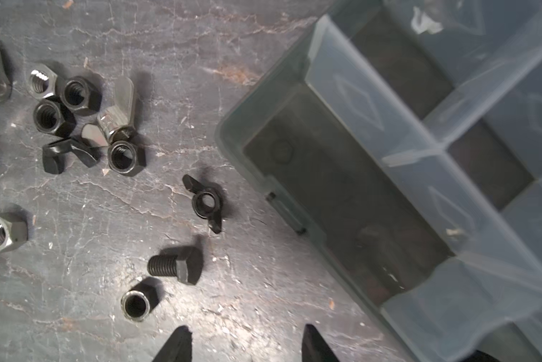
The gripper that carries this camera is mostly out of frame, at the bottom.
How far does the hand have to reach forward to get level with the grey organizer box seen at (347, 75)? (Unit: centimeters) Roughly 6.3 centimeters.
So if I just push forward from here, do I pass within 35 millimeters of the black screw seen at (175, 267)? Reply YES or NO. NO.
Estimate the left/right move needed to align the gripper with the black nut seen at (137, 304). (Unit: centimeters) Left: 7.9 centimeters.
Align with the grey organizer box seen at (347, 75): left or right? Right.
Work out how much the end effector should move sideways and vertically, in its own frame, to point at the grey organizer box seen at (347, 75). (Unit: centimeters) Right: 4.6 centimeters, up: 8.9 centimeters.
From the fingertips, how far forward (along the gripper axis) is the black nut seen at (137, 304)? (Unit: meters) Roughly 0.062 meters.
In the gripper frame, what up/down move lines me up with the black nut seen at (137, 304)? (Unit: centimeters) Down: 4.6 centimeters.
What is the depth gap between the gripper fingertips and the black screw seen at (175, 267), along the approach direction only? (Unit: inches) Roughly 2.4 inches.
